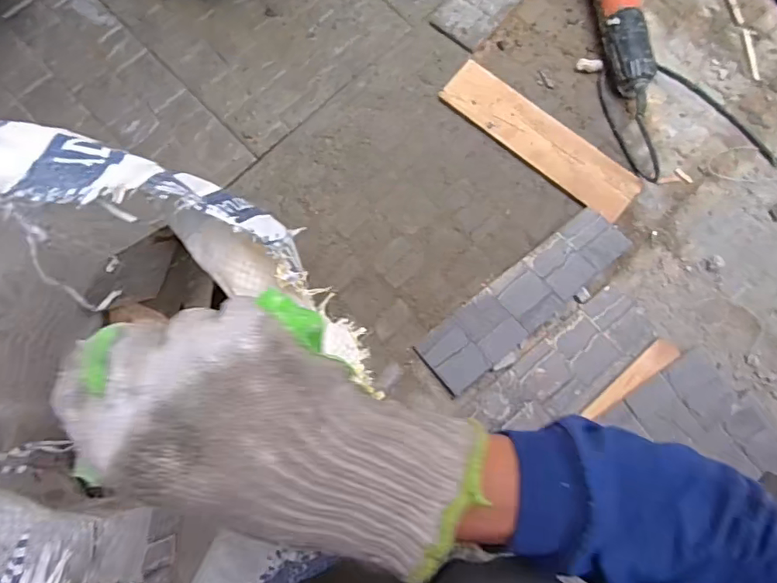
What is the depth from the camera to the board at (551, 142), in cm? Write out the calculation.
Edges: (452, 78), (628, 204)
Physical size across the line of sight ≈ 29.9 cm
Size in the image = √((628 − 452)² + (204 − 78)²) = 216 px
Focal length ≈ 510 px
Distance from the camera = focal length × physical size / size in the image = 510 × 29.9 / 216 = 70.6 cm
